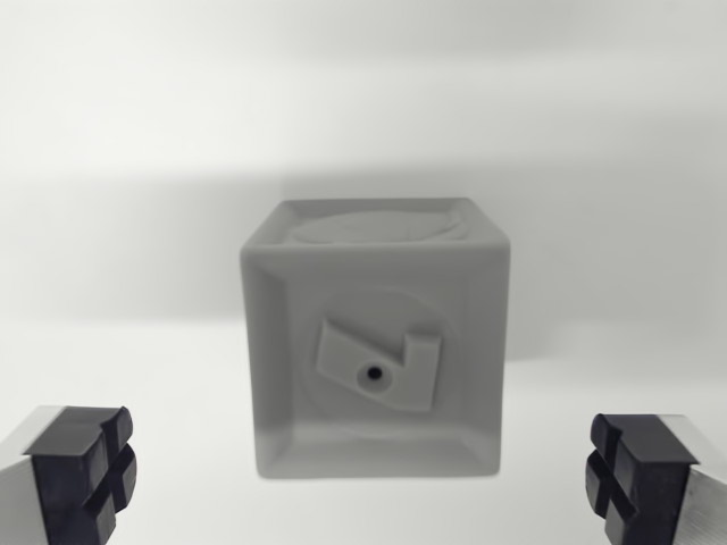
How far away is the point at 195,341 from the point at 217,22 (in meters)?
0.092

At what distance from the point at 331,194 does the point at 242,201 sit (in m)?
0.026

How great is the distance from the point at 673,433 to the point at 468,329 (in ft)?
0.133

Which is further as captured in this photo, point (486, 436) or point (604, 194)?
point (604, 194)

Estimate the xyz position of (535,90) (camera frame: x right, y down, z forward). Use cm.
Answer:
(4.4, -4.9, 15.5)

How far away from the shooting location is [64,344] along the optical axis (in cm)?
17.9

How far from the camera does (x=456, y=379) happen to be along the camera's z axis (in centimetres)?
12.3

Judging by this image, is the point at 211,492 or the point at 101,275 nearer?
the point at 101,275

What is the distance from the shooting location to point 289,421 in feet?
0.414

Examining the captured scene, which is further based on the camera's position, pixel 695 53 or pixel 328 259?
pixel 695 53

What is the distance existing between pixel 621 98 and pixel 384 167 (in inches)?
2.60

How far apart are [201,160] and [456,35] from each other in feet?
0.252

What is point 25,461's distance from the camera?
8.7 centimetres

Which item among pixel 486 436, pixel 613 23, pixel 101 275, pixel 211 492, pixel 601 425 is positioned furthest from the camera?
pixel 211 492

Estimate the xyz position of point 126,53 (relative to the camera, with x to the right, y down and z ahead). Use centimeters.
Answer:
(-6.5, -5.9, 15.4)

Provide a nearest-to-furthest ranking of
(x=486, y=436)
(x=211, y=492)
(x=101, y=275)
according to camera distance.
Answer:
(x=486, y=436)
(x=101, y=275)
(x=211, y=492)

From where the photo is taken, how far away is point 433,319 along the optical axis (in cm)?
12.0

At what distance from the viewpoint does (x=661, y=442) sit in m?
0.095

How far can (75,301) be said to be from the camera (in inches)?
6.90

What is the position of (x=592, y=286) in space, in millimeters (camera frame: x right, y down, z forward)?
(66, 4, 171)

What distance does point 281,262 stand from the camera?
0.377 ft

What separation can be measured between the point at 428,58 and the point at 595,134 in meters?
0.050

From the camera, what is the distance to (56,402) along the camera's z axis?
185 mm
